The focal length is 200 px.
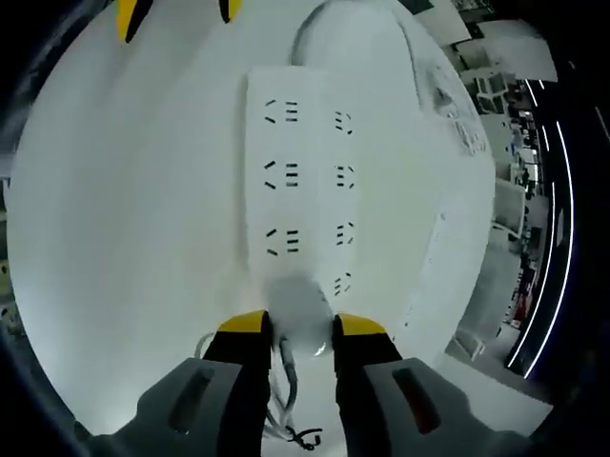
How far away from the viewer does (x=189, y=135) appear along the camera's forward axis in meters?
0.115

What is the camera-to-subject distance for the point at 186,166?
11.9 cm

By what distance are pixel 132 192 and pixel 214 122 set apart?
0.257ft

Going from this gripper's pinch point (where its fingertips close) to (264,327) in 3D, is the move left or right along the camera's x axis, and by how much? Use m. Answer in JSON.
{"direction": "left", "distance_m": 0.031}

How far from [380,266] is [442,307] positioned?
0.338 metres

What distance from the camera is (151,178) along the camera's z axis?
0.108m

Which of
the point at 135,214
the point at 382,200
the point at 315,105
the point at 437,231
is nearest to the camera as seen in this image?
the point at 135,214

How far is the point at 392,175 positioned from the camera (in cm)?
21.0

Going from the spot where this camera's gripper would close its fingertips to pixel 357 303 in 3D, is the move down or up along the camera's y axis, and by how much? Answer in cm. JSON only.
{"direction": "down", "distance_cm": 3.3}

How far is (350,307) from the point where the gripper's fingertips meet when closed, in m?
0.102

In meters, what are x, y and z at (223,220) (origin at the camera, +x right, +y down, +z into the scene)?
(-0.058, -0.005, 0.138)

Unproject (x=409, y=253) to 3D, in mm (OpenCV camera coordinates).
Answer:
(146, 36, 251)

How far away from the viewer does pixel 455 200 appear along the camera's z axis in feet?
1.025

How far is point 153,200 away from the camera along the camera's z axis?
0.112m

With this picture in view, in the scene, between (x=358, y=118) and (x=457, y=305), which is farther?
(x=457, y=305)

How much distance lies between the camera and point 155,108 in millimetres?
97

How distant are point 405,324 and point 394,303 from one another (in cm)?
9.0

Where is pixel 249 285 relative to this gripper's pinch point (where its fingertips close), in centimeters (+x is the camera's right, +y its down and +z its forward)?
(-5.6, -0.9, 2.8)

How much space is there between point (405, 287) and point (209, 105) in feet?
1.048

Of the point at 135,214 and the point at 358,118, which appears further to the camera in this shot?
the point at 358,118

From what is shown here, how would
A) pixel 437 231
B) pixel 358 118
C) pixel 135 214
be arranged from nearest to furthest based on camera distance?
pixel 135 214 < pixel 358 118 < pixel 437 231

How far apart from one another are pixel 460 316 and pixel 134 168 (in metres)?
0.960

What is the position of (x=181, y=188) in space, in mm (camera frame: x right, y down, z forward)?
(-85, -27, 120)

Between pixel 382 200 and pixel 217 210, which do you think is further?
pixel 382 200

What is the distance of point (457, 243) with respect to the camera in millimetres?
354

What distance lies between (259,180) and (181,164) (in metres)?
0.058

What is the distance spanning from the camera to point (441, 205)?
0.282 metres
